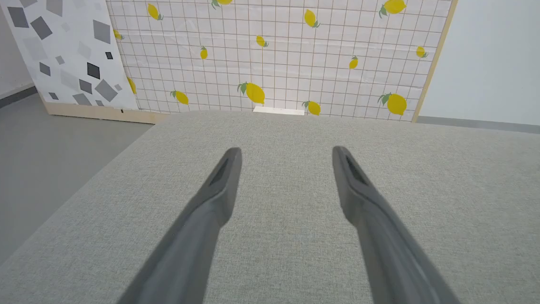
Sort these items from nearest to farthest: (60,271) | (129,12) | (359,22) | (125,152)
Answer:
(60,271), (125,152), (359,22), (129,12)

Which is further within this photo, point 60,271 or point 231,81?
point 231,81

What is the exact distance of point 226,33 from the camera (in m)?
0.863

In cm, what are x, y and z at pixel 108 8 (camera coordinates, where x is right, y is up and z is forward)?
(-63.4, 56.1, 86.4)

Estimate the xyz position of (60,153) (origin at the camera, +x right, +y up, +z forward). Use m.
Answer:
(-0.911, -0.006, 1.000)

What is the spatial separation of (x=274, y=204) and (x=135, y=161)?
0.238 meters

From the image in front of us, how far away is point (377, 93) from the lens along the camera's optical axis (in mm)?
910

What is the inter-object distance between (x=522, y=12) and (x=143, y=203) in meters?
1.431

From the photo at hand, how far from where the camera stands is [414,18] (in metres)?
0.743

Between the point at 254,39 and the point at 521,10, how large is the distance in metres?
1.085

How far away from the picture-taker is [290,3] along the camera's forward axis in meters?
0.773

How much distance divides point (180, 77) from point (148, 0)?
30.0 cm

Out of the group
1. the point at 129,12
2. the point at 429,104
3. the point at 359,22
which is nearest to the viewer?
the point at 359,22

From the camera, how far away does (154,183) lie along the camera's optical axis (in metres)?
0.315

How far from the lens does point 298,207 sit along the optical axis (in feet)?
0.883

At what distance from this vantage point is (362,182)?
8.6 centimetres

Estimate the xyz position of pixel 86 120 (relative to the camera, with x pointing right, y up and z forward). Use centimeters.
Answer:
(-96.4, 16.4, 120.7)

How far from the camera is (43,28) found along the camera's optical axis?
0.944m

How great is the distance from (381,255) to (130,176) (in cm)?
35.4

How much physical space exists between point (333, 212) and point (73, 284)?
0.860 feet

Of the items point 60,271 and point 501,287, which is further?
point 60,271

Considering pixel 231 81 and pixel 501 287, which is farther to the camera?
pixel 231 81

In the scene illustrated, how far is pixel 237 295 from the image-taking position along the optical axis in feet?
0.659
